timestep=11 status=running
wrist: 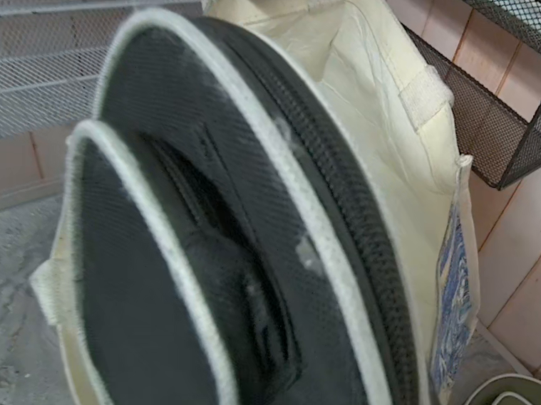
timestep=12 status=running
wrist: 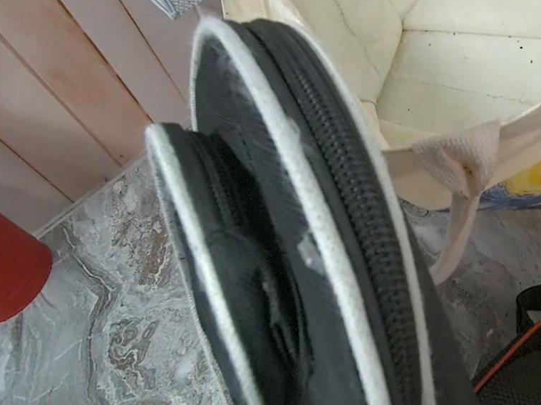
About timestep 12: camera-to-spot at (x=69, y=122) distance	0.642 meters
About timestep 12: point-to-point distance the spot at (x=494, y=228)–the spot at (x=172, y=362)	0.299 meters
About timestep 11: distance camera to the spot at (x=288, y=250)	0.089 meters
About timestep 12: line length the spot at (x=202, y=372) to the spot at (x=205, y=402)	0.025 meters
